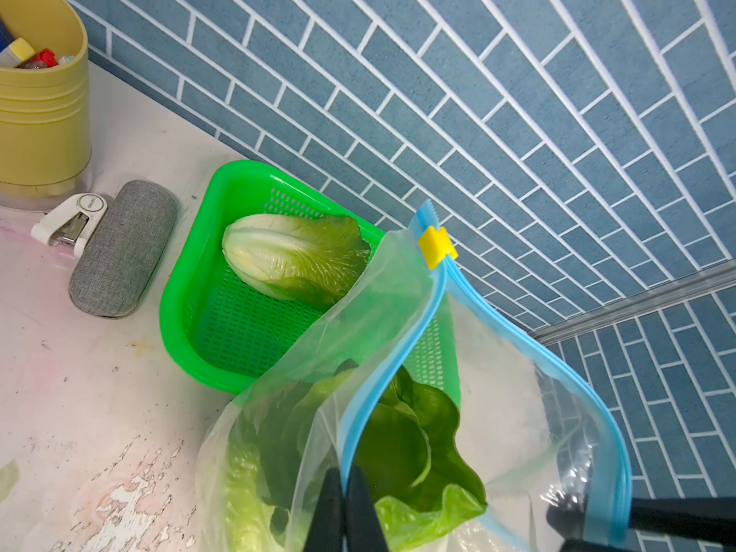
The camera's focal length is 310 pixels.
pixel (54, 461) to pixel (185, 141) straight line (centimetres) ... 39.3
pixel (84, 133) range from camera (centimetres) ... 28.1
true distance pixel (555, 247) to pixel (84, 133) (centimetres) ... 72.9
deeper object, pixel (334, 154) vs pixel (617, 312) ... pixel (617, 312)
camera-to-pixel (555, 247) distance (centimetres) ... 63.7
depth of pixel (54, 461) (centimetres) ... 22.7
pixel (182, 97) ↔ pixel (617, 312) distance (centimetres) ... 94.6
range to pixel (182, 97) (centimetres) ... 45.3
